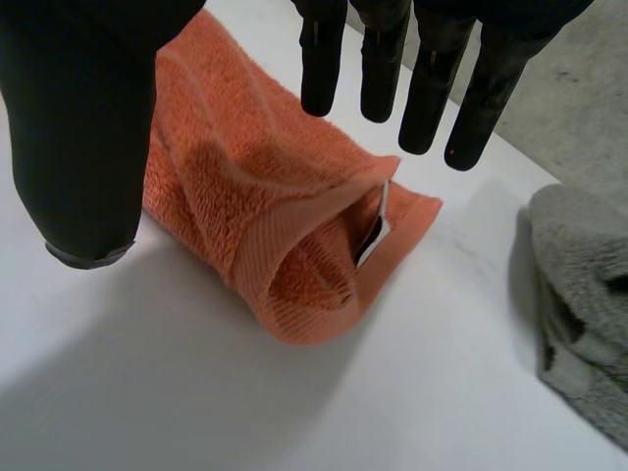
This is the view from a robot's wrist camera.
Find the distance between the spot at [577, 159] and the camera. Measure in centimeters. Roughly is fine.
Around 54 cm
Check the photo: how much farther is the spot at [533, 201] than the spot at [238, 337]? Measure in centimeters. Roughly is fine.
Around 19 cm
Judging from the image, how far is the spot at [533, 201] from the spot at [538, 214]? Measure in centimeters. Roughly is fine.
Around 4 cm
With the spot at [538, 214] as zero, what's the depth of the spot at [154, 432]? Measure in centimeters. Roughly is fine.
Around -19 cm
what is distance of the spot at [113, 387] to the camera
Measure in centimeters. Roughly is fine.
Around 12 cm
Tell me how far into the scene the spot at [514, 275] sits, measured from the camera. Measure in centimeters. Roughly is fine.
Around 28 cm
